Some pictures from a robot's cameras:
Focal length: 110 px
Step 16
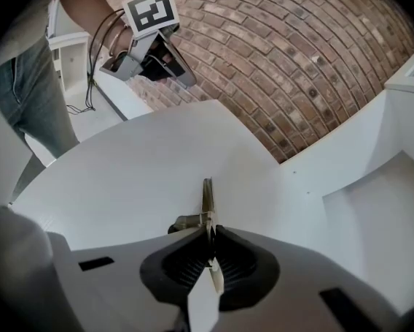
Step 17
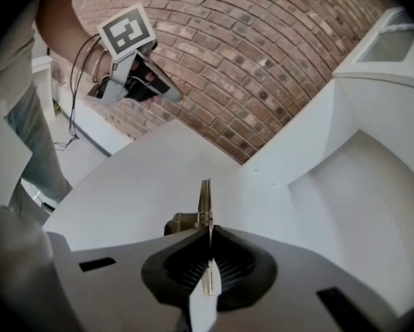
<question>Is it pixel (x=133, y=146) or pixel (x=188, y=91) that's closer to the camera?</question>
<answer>Closer: pixel (x=133, y=146)</answer>
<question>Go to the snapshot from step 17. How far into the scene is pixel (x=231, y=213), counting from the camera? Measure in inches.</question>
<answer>That's 11.1 inches.</answer>
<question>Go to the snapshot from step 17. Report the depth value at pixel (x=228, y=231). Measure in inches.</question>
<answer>Somewhere near 3.6 inches.</answer>
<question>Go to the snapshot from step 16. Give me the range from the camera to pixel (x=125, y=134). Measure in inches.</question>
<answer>Pixel (x=125, y=134) sits about 6.1 inches away.</answer>
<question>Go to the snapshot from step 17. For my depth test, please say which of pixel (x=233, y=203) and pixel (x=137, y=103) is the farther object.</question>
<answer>I think pixel (x=137, y=103).</answer>
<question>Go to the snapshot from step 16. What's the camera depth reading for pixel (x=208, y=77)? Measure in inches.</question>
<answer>Roughly 17.9 inches from the viewpoint.</answer>
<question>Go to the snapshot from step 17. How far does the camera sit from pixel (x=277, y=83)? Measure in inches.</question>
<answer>Close to 13.5 inches.</answer>
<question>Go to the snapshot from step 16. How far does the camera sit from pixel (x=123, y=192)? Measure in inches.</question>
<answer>About 4.6 inches from the camera.</answer>
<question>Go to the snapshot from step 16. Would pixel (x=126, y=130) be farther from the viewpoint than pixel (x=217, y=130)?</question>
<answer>No.</answer>
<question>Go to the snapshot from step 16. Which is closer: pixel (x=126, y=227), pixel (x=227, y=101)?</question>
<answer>pixel (x=126, y=227)</answer>
